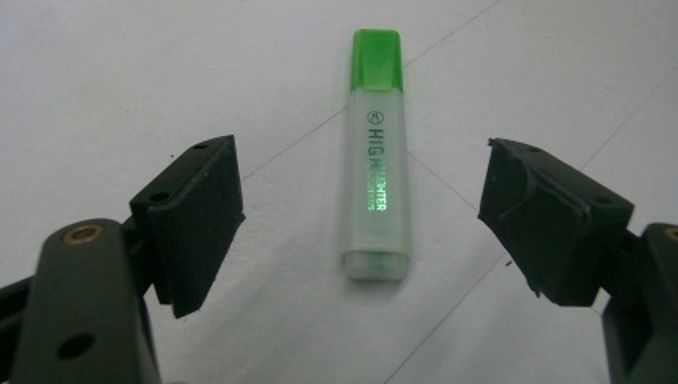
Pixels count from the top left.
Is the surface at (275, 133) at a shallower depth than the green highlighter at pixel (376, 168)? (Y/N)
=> N
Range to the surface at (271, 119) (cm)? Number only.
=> 16.3
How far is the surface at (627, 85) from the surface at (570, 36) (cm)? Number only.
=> 4.0
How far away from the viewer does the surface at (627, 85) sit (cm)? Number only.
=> 17.0
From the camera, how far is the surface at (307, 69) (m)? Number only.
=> 0.177
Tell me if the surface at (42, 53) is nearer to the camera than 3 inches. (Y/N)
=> N
